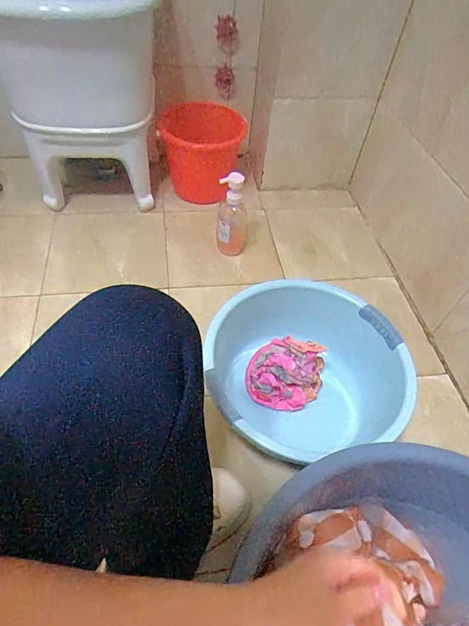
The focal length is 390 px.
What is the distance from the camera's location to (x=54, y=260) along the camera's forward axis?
3.028 ft

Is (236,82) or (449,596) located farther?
(236,82)

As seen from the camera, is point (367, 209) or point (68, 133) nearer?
point (68, 133)

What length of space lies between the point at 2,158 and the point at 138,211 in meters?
0.469

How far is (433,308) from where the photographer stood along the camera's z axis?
0.911m

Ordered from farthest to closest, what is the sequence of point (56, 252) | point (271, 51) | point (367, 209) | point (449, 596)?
point (367, 209)
point (271, 51)
point (56, 252)
point (449, 596)

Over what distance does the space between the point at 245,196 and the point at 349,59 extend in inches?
17.95

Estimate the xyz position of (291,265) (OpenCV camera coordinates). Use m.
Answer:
(0.164, -0.136, 1.113)

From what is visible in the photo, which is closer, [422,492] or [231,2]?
[422,492]

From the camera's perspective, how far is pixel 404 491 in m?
0.572

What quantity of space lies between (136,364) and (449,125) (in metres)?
0.899

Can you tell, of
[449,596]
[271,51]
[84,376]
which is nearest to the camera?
[84,376]

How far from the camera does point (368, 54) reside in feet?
3.351

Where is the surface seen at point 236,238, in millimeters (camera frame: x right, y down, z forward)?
(4, -194, 1011)

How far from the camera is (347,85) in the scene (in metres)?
1.076

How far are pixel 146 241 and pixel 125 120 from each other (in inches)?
11.40

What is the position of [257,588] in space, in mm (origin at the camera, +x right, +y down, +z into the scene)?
(17, 210, 288)

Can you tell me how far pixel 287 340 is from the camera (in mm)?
744

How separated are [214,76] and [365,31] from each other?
16.08 inches

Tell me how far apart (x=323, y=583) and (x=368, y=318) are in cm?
54.1

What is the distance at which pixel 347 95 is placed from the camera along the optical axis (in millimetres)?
1093

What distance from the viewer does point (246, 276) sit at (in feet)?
3.516

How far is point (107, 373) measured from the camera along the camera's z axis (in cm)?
34.4
